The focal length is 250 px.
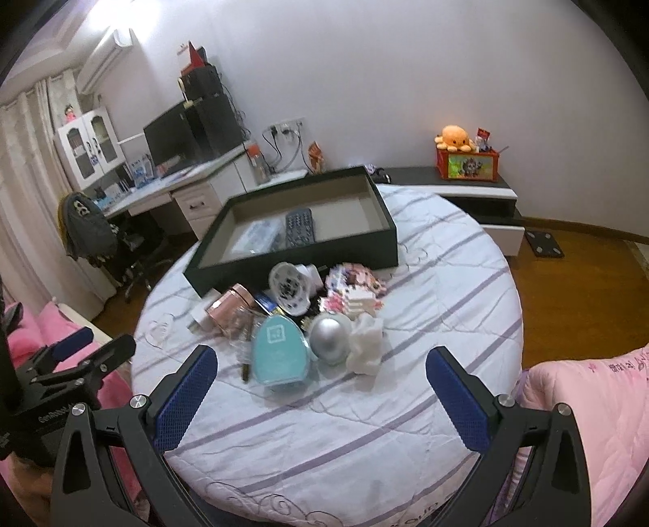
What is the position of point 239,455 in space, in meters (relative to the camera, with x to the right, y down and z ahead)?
(-0.069, 0.153, 0.169)

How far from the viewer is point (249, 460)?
6.45 inches

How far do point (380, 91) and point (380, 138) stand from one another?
289 mm

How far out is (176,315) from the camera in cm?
32.6

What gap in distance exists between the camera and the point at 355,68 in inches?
38.41

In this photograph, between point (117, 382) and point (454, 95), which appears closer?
point (117, 382)

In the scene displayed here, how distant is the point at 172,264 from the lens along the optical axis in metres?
1.926

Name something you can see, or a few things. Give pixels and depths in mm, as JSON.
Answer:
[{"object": "remote", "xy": [299, 227], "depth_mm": 383}, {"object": "orange plush", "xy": [454, 138], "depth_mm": 946}, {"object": "black tray", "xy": [211, 275], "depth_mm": 310}]

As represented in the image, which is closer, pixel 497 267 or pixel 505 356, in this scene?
pixel 505 356

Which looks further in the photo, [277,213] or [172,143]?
[172,143]

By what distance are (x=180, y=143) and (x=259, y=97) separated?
63.6 cm

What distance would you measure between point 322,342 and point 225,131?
4.794 feet

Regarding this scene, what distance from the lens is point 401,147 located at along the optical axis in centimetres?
124.9

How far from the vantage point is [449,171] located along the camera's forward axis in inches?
42.04

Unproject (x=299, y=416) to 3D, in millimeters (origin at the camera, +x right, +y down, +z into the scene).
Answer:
(-17, 118, 190)

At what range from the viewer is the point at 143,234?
64.25 inches

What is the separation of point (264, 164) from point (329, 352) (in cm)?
149.7

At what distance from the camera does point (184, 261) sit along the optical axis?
1.438 ft
